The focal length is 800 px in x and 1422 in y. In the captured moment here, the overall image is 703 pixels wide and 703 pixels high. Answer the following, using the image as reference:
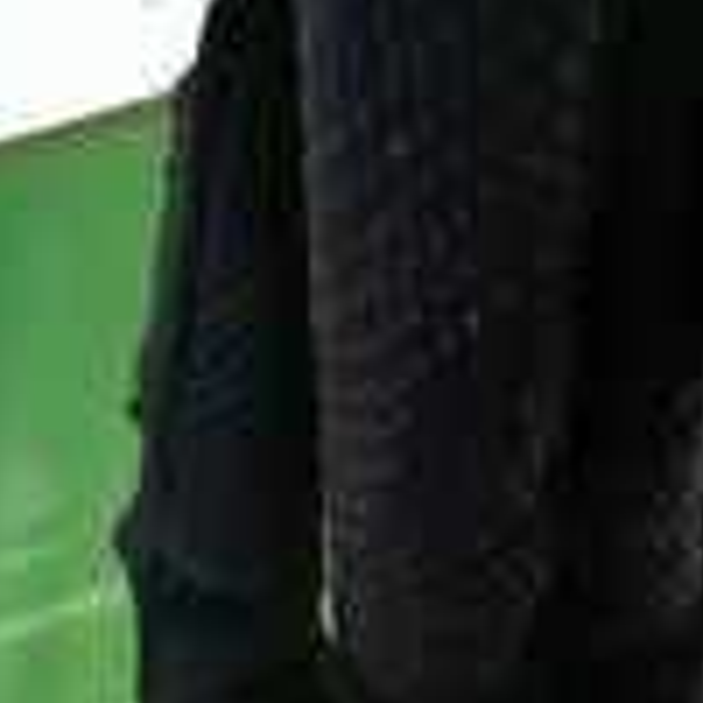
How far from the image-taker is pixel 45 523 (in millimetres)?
1239

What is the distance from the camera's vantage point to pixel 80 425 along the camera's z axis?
123.2 centimetres

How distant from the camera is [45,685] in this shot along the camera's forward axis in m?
1.25

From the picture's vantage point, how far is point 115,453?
123.3 centimetres

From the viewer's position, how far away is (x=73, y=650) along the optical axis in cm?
124.9

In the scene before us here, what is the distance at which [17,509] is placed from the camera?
1.24 m

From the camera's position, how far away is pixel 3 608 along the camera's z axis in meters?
1.24

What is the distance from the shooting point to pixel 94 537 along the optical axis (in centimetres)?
124.0
